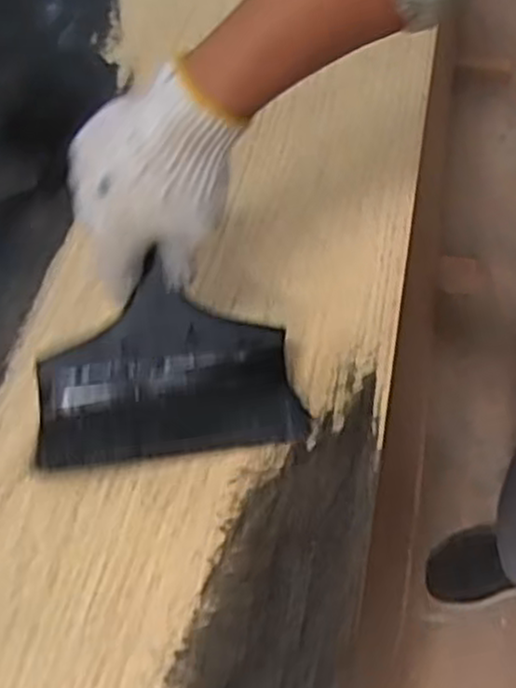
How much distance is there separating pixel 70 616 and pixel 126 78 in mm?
502

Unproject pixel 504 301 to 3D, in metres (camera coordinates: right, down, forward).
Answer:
(0.507, -0.091, 1.484)

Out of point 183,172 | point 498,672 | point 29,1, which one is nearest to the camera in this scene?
point 183,172

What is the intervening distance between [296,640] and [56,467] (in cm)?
18.6

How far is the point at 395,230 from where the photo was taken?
1.970 ft

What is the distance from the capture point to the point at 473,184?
1.604m

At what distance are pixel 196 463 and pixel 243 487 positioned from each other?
0.118ft

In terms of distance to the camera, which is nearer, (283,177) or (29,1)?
(283,177)

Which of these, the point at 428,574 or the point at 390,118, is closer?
the point at 390,118

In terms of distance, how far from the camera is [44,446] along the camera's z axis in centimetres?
52.0

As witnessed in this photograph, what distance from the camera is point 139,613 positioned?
1.609 ft

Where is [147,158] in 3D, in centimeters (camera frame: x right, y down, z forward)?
(-6.2, -10.6, 41.2)

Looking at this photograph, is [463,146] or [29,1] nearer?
[29,1]

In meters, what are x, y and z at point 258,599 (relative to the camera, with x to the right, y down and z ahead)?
(0.004, 0.142, 0.482)

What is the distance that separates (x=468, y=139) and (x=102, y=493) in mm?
1403

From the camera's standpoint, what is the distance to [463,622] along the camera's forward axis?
1.244 meters

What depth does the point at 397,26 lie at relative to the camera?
0.415 m

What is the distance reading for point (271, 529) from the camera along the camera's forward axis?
50.1 cm

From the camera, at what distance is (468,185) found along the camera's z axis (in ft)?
5.259

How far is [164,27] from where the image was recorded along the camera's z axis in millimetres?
771

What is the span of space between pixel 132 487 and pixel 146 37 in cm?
48.4

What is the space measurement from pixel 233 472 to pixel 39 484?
4.98 inches

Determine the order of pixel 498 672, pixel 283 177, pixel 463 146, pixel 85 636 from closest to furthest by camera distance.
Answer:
pixel 85 636
pixel 283 177
pixel 498 672
pixel 463 146
